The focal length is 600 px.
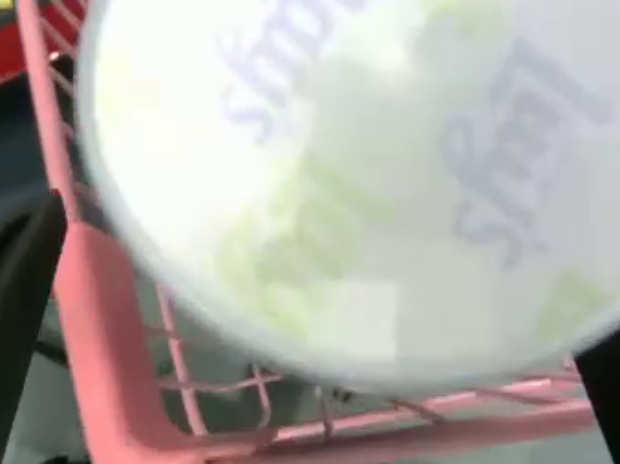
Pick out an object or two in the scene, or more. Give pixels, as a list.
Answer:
- white lid (395, 141)

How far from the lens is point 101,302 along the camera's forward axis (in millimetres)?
156

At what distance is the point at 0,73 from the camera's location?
18.63 inches

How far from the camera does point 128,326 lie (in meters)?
0.17

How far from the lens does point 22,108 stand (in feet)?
2.86
